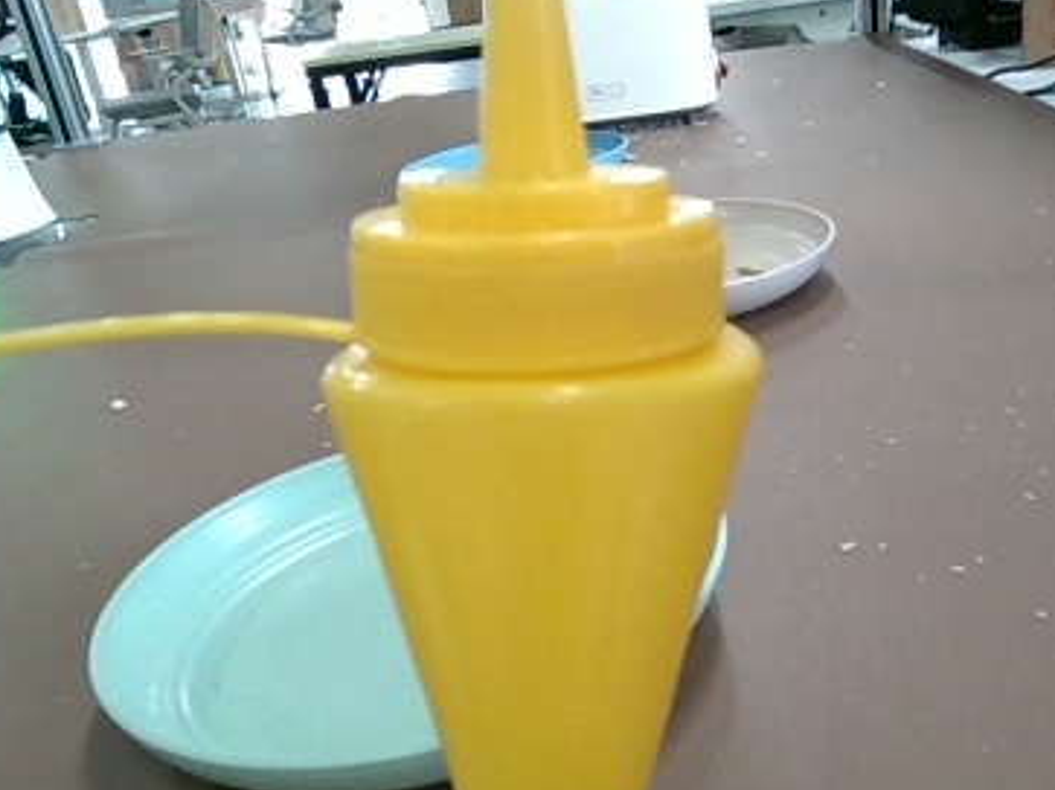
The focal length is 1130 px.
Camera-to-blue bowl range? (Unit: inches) 39 inches
